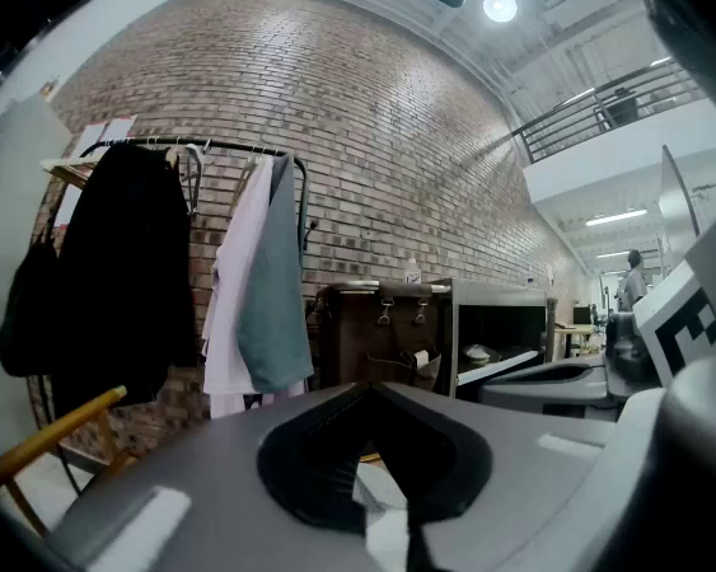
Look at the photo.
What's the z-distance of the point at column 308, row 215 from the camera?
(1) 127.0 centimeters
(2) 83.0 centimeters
2
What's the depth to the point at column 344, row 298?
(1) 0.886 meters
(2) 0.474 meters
2
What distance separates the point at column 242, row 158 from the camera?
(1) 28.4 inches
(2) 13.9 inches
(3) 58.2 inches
1
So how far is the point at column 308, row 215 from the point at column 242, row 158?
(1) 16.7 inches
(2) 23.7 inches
1
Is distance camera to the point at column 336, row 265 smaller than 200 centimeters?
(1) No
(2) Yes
2
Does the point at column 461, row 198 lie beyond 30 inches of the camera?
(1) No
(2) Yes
2
